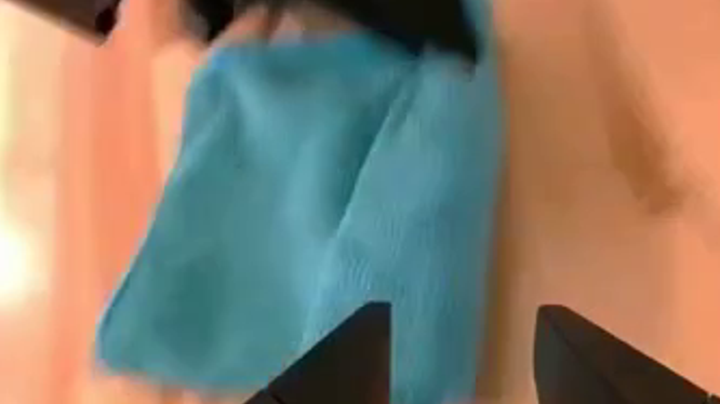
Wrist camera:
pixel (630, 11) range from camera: 241 mm.
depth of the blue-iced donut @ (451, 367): Not in frame.
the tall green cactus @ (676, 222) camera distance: Not in frame.
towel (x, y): (299, 212)
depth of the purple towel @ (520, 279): Not in this picture.
